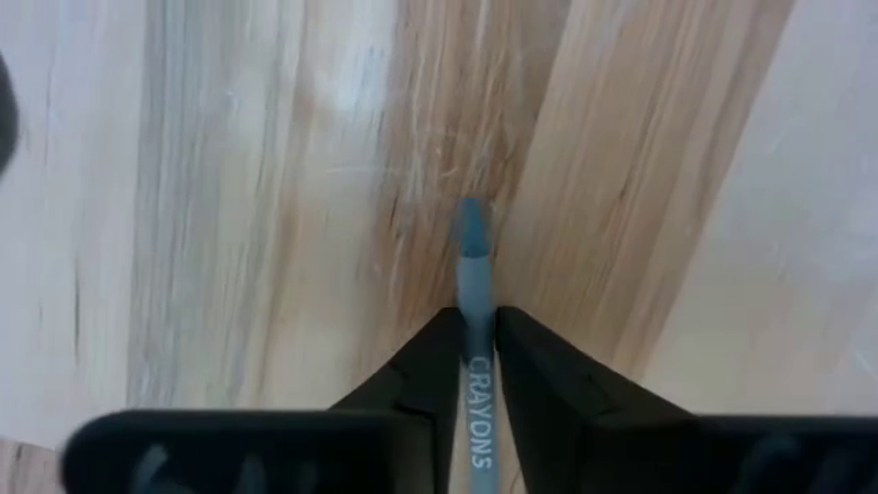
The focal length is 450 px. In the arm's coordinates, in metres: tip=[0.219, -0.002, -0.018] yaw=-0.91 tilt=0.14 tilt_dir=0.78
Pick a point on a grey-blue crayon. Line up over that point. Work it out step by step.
Grey-blue crayon: at (473, 266)
Going straight down, the gripper lands at: (483, 329)
Gap right in the image ≈ -0.003 m
Gap up in the image ≈ 0.017 m
Image right, in the arm's axes = (cos(yaw), sin(yaw)) = (cos(-0.91), sin(-0.91)) = (0.614, -0.790)
Image up, in the arm's axes = (-sin(yaw), cos(yaw)) = (0.790, 0.614)
Move = gap right × image right + gap up × image up = -0.003 × (0.614, -0.790) + 0.017 × (0.790, 0.614) = (0.012, 0.013) m
New position = tip + move = (0.219, -0.002) + (0.012, 0.013) = (0.231, 0.011) m
Length of the move = √(0.012² + 0.013²) = 0.018 m
Lined up to begin with (within 0.02 m)? 0.018 < 0.02, so yes
